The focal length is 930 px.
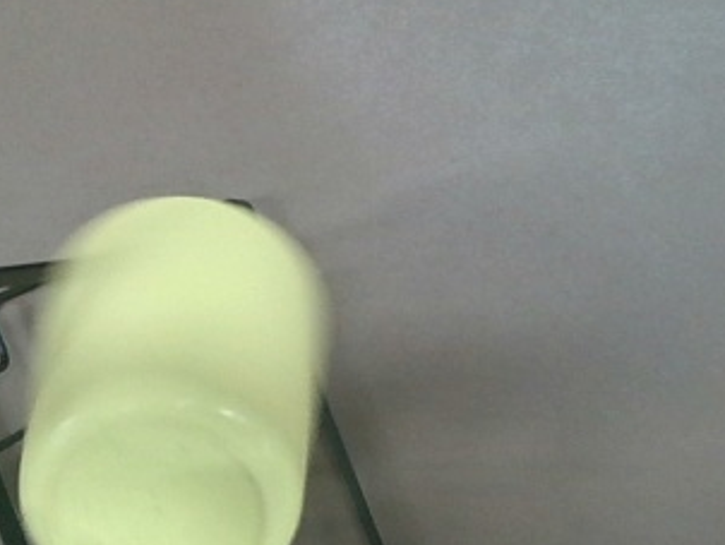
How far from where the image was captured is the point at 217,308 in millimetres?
180

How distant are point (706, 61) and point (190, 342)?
0.721 ft

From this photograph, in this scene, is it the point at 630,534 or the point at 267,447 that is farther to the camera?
the point at 630,534

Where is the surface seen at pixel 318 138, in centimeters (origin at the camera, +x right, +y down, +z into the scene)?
(-1.6, -4.7, 32.4)

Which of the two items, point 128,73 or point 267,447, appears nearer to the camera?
point 267,447

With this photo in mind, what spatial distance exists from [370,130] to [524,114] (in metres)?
0.052

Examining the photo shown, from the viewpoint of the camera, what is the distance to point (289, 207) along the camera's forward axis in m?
0.326

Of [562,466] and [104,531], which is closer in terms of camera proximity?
[104,531]

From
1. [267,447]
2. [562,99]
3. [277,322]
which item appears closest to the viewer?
[267,447]

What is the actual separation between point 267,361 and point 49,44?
0.207 m

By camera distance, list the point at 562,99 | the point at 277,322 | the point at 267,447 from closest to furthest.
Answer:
the point at 267,447 → the point at 277,322 → the point at 562,99

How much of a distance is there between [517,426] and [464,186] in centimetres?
8.3

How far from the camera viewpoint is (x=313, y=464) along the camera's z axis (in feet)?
1.085

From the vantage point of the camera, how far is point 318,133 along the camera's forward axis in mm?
324

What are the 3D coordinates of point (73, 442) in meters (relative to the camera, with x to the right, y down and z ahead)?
(-0.050, 0.029, 0.157)

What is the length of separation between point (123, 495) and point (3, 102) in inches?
8.63

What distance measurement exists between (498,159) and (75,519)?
0.204 m

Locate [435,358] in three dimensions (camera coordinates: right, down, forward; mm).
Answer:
(24, 29, 326)

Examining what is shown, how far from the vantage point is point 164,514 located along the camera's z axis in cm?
16.0

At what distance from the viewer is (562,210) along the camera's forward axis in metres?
0.320

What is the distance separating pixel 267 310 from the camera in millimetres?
189

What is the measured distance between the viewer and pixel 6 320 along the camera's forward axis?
0.335 m

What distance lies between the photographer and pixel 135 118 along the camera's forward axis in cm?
32.8
